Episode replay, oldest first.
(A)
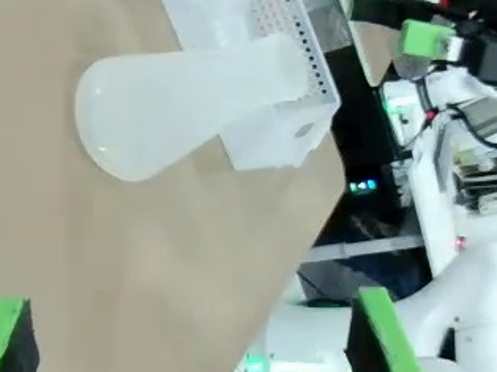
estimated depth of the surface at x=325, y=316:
34.1 inches
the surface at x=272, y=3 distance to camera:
28.1 inches
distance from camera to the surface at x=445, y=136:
98.6 inches
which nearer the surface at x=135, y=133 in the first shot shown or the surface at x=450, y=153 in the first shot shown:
the surface at x=135, y=133 in the first shot shown
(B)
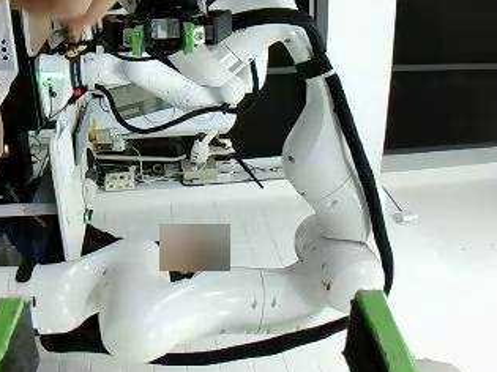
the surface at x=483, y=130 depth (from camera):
209.0 inches
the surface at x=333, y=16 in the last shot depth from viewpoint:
178.7 inches
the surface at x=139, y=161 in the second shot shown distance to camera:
204.8 inches
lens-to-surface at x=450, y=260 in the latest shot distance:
156.3 inches
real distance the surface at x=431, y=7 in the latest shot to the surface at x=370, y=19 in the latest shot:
23.3 inches
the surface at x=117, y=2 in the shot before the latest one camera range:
19.3 inches
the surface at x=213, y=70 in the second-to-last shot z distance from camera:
15.4 inches
